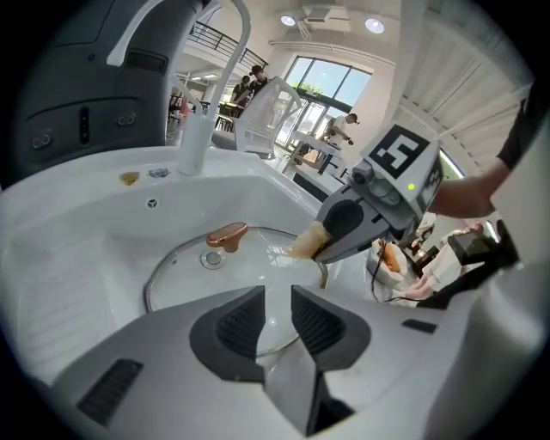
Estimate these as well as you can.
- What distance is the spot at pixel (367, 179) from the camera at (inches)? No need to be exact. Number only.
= 5
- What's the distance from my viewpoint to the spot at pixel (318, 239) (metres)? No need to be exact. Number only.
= 0.15
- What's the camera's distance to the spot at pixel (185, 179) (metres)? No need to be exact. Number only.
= 0.22
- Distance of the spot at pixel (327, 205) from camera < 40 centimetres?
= yep
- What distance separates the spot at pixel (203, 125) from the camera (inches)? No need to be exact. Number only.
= 7
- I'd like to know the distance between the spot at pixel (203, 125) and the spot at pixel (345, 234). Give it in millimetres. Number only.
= 279
